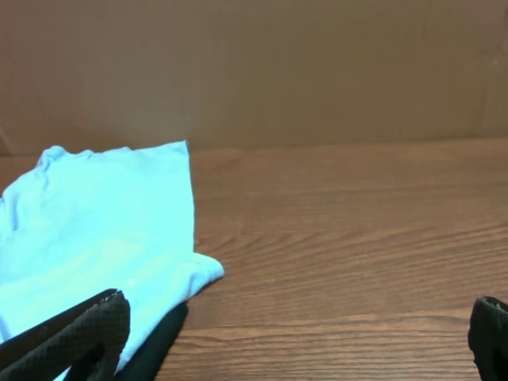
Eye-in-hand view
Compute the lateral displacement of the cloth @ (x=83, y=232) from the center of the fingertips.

It comes to 0.240 m left.

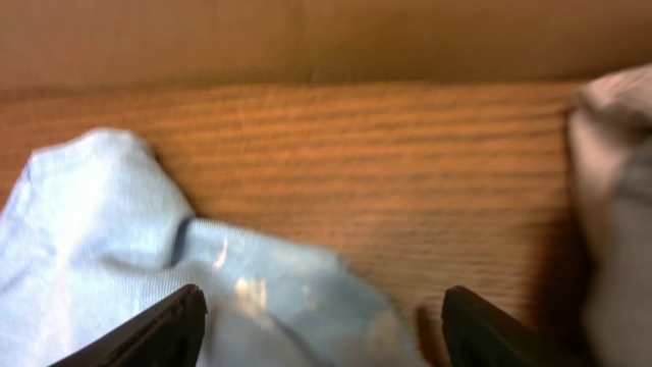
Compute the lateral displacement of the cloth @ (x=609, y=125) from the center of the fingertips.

It comes to 0.106 m right.

